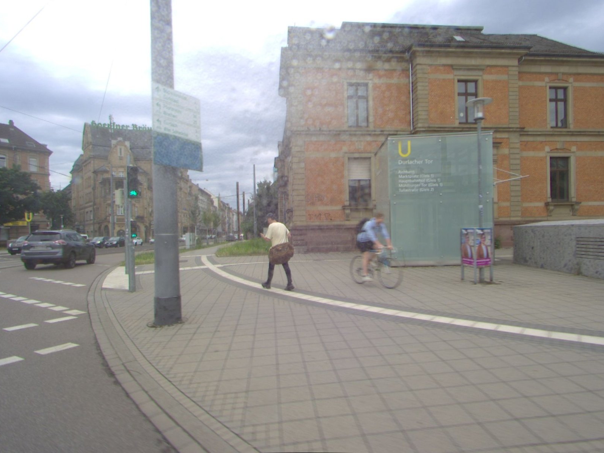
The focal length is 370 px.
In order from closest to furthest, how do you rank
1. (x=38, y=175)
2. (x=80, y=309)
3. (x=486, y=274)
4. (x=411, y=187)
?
1. (x=80, y=309)
2. (x=486, y=274)
3. (x=411, y=187)
4. (x=38, y=175)

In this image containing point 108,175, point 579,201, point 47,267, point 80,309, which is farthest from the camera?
point 108,175

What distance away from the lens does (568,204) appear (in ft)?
72.3

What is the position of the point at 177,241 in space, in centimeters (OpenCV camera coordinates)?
(-208, 24, 620)

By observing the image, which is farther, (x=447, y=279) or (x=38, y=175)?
(x=38, y=175)

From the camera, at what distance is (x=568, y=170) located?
73.6 feet

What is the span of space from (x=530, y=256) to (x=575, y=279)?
2.73 meters

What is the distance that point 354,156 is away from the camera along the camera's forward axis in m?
21.1

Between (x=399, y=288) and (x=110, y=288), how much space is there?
7794 millimetres

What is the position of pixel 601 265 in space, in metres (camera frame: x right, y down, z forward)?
(6.98, 0.88, 8.56)

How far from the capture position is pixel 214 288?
30.7ft

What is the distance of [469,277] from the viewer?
31.7ft

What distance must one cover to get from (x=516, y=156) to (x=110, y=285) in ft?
69.5

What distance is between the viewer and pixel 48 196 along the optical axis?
181 feet

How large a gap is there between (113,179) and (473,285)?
65.2 metres

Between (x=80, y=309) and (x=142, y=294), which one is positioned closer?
(x=80, y=309)

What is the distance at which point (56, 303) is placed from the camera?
8.28 m

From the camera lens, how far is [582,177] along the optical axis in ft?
73.0

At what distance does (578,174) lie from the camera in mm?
22244

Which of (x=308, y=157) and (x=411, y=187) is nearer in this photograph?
(x=411, y=187)

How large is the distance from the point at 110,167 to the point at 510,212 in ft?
250

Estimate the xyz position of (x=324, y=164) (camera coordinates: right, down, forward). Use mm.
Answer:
(1286, -3367, 20900)

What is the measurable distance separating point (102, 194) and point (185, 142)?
3164 inches
